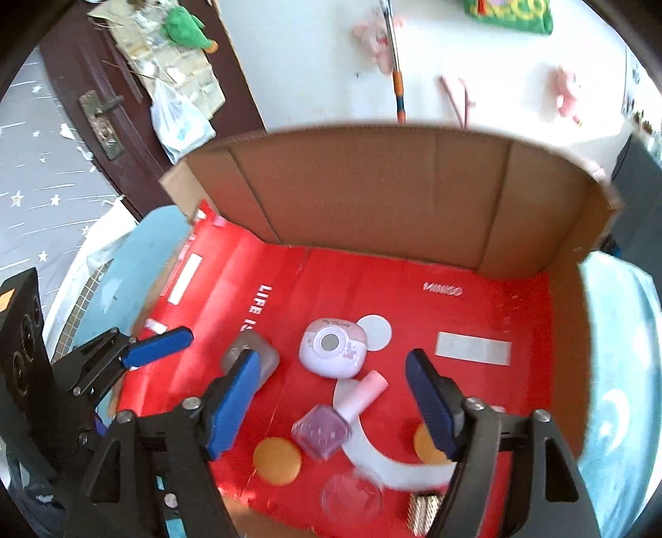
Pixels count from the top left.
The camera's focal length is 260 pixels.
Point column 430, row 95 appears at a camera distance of 29.1 in.
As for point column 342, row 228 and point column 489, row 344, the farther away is point column 342, row 228.
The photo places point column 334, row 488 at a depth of 5.8 in.
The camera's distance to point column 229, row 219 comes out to 10.8 in.
